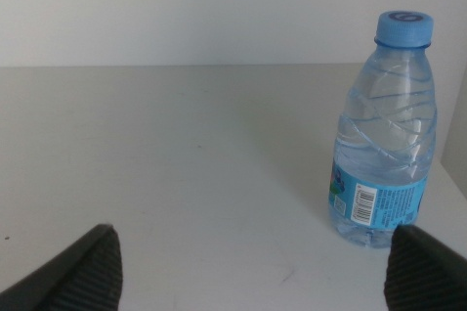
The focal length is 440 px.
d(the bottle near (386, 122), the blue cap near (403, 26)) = 2.3 in.
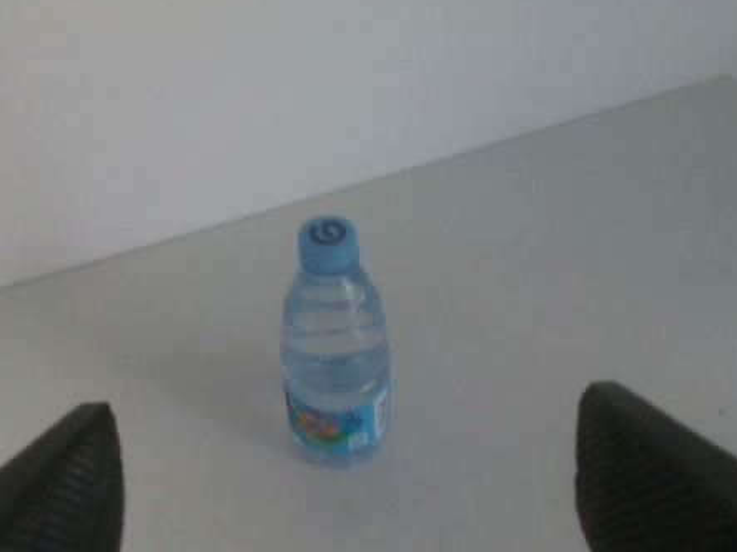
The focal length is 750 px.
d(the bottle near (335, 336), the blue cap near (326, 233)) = 2.4 in.
